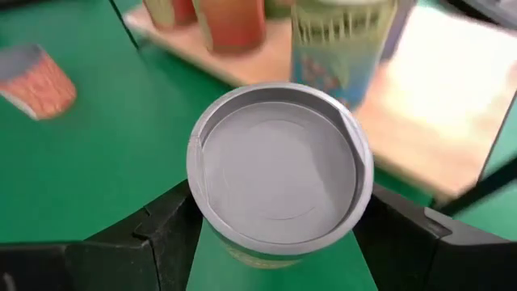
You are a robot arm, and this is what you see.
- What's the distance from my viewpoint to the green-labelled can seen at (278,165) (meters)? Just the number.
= 0.094
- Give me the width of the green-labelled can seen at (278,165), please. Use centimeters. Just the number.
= 6.1
